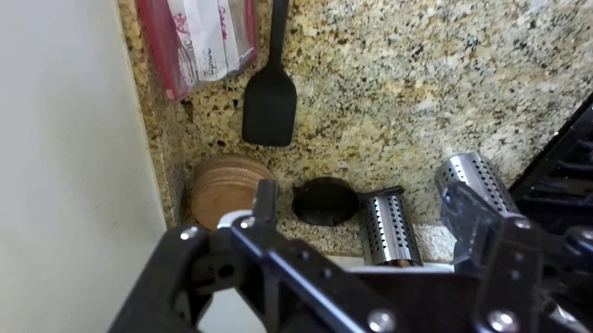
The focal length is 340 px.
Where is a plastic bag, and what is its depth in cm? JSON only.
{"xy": [200, 31], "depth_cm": 44.8}
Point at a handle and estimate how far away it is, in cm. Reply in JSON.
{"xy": [276, 46], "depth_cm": 54.0}
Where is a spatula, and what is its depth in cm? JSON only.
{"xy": [270, 90], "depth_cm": 59.6}
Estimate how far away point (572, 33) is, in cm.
53.9
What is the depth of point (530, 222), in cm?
11.9
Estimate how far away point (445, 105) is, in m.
0.636
